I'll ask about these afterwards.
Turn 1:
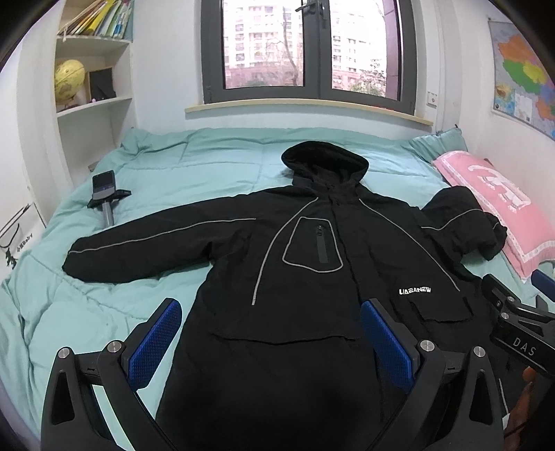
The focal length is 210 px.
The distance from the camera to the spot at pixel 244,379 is 189 millimeters.
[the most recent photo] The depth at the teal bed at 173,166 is 722 millimeters.
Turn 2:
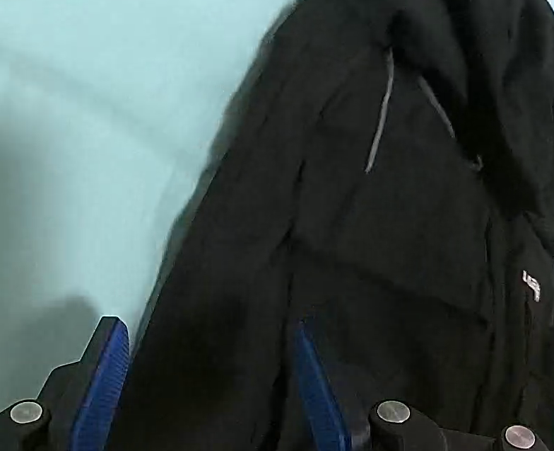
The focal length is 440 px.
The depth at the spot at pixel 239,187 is 186 millimeters.
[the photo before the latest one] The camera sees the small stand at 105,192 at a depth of 483 millimeters.
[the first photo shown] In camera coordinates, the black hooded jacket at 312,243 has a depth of 387 millimeters.
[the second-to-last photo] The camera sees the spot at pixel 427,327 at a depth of 229 millimeters.
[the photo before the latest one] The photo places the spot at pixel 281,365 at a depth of 206 millimeters.
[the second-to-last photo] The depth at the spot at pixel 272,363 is 209 millimeters.
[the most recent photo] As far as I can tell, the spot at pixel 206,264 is 177 millimeters from the camera.
